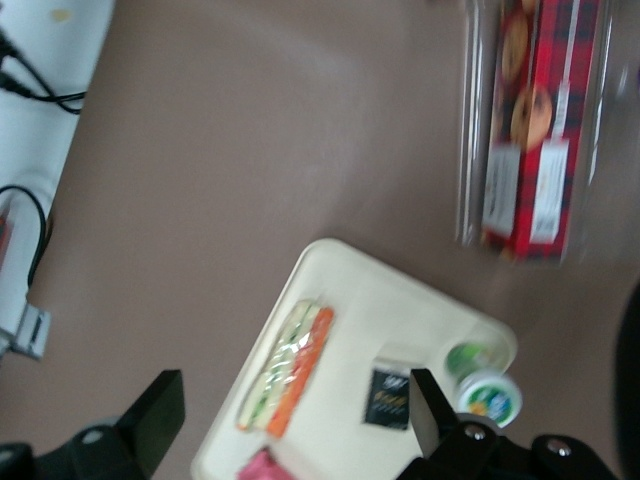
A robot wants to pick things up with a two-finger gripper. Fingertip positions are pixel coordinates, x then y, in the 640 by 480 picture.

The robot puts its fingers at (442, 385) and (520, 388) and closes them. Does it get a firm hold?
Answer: Yes

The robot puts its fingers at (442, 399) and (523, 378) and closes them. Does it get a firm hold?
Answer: Yes

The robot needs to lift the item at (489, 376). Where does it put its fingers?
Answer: [[456, 407], [518, 359]]

